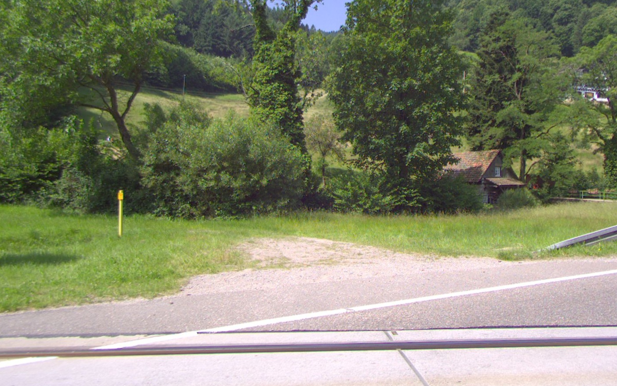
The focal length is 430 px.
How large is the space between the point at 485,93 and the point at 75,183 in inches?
1833

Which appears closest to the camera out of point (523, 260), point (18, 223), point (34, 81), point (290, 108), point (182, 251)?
point (523, 260)

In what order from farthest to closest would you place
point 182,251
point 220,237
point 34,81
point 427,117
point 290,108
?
point 290,108 → point 427,117 → point 34,81 → point 220,237 → point 182,251

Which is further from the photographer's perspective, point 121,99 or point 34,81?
point 121,99

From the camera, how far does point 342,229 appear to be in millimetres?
15905

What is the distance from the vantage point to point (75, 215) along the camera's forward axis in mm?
20681

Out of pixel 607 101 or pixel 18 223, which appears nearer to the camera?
pixel 18 223

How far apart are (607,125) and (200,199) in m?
55.8

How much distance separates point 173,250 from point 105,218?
1171 cm

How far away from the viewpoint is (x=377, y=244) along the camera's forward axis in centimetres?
1014

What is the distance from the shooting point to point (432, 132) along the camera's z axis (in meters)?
25.8

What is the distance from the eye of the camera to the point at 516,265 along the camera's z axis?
7.10 meters

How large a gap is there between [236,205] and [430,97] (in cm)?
1410

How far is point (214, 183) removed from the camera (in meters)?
19.0

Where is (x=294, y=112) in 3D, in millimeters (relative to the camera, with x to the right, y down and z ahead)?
(-863, -4951, 27500)

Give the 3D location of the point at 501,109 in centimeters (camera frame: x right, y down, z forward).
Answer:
(2203, -916, 4854)

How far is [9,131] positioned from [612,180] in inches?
2600

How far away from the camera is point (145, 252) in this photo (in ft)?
30.5

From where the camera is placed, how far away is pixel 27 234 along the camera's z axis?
1468cm

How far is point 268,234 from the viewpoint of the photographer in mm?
13088

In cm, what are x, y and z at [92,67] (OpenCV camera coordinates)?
(-938, -526, 1900)

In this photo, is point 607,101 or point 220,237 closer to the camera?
point 220,237

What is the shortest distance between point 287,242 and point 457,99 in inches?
867
